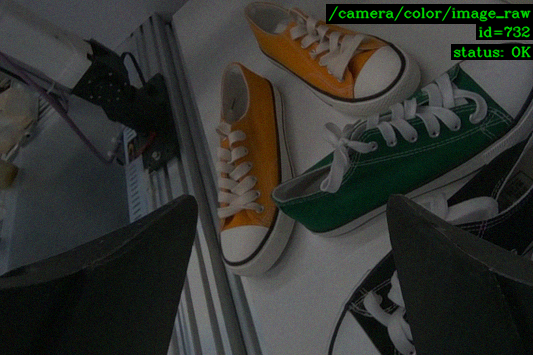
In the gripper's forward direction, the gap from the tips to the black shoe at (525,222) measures 4.3cm.
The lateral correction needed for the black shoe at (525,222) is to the right.
